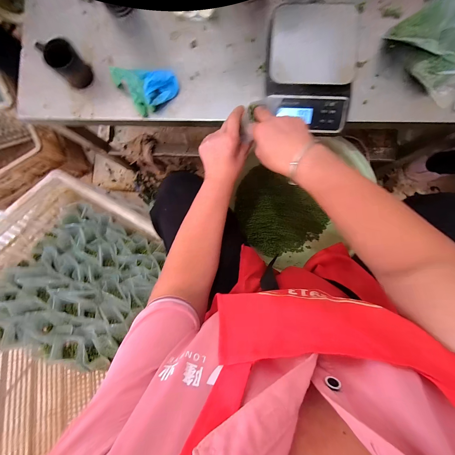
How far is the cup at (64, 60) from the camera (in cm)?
41.8
